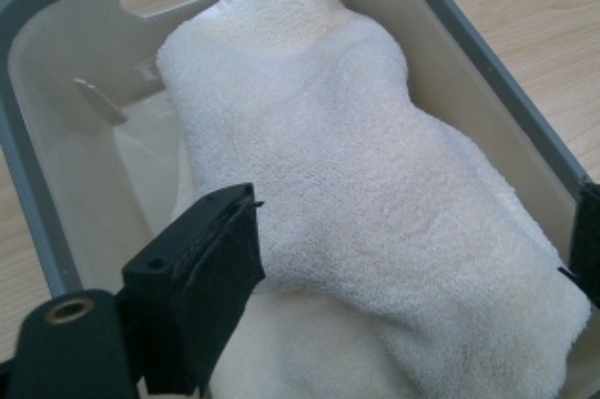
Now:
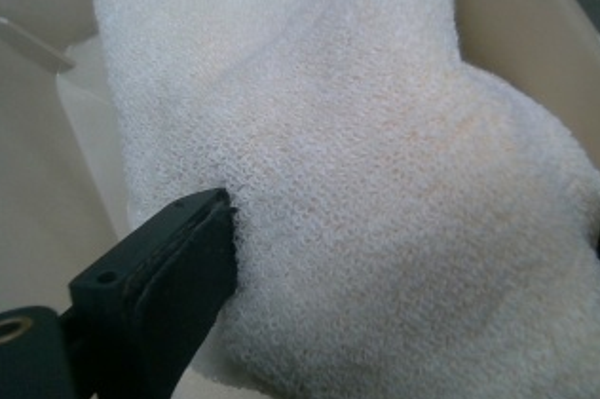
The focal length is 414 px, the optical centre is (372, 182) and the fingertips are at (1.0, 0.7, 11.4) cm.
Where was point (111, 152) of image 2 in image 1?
[152, 184]
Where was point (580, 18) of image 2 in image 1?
[483, 83]
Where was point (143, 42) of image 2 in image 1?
[210, 88]
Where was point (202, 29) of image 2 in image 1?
[249, 82]
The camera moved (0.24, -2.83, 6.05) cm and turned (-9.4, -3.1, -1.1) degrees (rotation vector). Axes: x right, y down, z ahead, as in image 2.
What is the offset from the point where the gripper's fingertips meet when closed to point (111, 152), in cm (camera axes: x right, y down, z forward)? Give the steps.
In image 1: (152, 184)
Lens distortion: small
Without the rotation = (152, 184) rotated by (9.4, 3.1, 1.1) degrees = (178, 112)
Disparity in x = 178 - 111 = 67 px
Pixels from centre = 178 - 372 = -194 px
Depth = (focal length * move right - pixels from centre * move ahead) / disparity = (414 * 0.24 - (-194) * 6.05) / 67 = (99.36 - (-1173.7)) / 67 = 1273.06 / 67 = 19.0 cm
Right of the camera = (x - centre x) * depth / focal length = (111 - 372) * 19.0 / 414 = -12.0 cm
Down from the camera = (y - centre y) * depth / focal length = (152 - 182) * 19.0 / 414 = -1.4 cm
From the fingertips = (right, down, depth) - fingertips = (-12.0, -1.4, 19.0) - (1.0, 0.7, 11.4) = (-13.0, -2.1, 7.6) cm
Between the fingers? no
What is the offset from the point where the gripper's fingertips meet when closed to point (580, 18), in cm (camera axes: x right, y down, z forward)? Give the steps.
In image 1: (483, 83)
Lens distortion: small
Without the rotation = (483, 83) rotated by (9.4, 3.1, 1.1) degrees = (517, 8)
Disparity in x = 517 - 580 = -63 px
Pixels from centre = 517 - 372 = 145 px
Depth = (focal length * move right - pixels from centre * move ahead) / disparity = (414 * 0.24 - 145 * 6.05) / (-63) = (99.36 - 877.25) / (-63) = -777.89 / (-63) = 12.3 cm
Right of the camera = (x - centre x) * depth / focal length = (580 - 372) * 12.3 / 414 = 6.2 cm
Down from the camera = (y - centre y) * depth / focal length = (18 - 182) * 12.3 / 414 = -4.9 cm
From the fingertips = (right, down, depth) - fingertips = (6.2, -4.9, 12.3) - (1.0, 0.7, 11.4) = (5.2, -5.6, 0.9) cm
Between the fingers? no
